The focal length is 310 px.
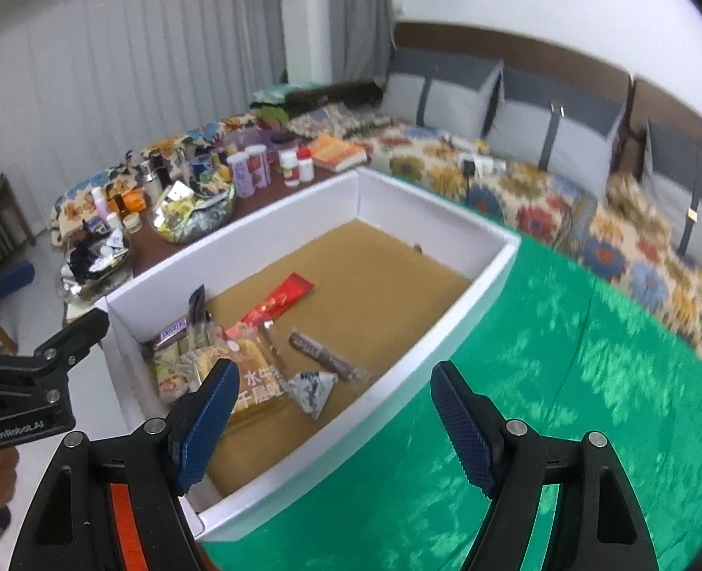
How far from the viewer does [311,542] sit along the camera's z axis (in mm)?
209

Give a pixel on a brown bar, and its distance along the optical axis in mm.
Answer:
(324,355), 352 mm

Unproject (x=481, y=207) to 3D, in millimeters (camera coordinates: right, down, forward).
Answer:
(396, -231, 847)

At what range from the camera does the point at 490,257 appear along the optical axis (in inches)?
16.09

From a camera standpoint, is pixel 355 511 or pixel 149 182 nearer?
pixel 355 511

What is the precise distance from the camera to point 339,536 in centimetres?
21.5

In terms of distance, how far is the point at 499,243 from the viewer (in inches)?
15.16

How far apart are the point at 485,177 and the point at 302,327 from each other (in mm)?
834

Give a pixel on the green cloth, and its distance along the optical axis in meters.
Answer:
[561,401], 0.301 meters

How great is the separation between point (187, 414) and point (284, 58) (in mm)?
3374

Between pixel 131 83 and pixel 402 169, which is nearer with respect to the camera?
pixel 402 169

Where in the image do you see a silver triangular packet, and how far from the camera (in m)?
[312,390], 0.301 m

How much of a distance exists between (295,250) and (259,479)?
0.388m

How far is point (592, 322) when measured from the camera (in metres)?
0.384

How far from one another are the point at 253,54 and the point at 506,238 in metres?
3.058

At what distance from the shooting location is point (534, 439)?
0.071 meters

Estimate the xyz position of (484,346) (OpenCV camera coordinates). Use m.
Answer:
(0.176, 0.080, 0.371)

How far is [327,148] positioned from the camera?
96.3cm

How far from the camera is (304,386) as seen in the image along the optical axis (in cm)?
30.4

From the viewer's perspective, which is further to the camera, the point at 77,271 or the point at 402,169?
the point at 402,169
